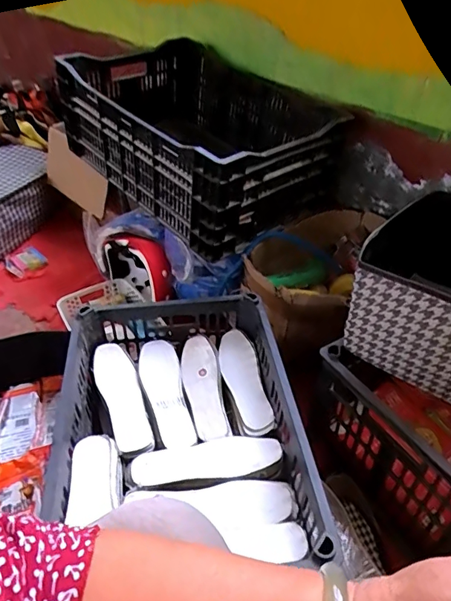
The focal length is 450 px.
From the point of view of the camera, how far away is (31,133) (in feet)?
5.532

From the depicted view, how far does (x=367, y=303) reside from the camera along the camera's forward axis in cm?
67.5

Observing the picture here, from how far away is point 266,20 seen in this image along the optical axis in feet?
3.300

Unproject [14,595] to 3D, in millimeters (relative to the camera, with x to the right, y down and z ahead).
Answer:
(-110, 154, 237)

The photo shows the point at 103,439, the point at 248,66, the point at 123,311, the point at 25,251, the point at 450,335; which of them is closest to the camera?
the point at 450,335

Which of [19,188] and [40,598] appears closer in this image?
[40,598]

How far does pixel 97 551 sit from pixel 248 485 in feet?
1.371

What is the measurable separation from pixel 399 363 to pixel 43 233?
125.1 cm

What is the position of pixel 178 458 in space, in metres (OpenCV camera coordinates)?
(-0.073, 0.242, 0.695)

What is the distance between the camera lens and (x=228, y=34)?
1.057 metres

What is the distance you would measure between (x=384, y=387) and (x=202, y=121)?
874 mm

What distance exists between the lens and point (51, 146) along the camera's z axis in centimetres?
136.2

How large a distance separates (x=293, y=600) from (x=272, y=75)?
3.708 ft

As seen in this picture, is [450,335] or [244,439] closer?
[450,335]

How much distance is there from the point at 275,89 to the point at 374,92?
247mm

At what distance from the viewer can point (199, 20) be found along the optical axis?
3.370 feet

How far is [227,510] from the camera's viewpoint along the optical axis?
0.634m

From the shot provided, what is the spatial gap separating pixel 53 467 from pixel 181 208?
1.934 ft

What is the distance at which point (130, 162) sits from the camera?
0.989m

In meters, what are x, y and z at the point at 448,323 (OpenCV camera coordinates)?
(0.296, 0.030, 0.600)

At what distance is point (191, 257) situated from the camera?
1026 millimetres

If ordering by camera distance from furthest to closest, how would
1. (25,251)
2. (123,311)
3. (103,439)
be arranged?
(25,251) → (123,311) → (103,439)
